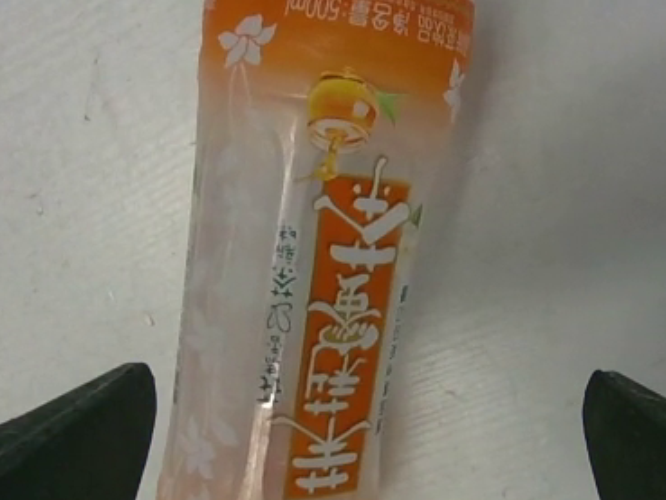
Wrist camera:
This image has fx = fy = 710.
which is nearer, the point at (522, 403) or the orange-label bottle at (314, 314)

orange-label bottle at (314, 314)

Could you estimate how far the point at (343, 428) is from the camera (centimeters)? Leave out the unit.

17.4

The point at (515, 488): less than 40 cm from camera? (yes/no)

Yes

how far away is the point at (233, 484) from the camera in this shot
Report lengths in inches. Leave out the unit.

6.9

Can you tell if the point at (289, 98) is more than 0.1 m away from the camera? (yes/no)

Yes

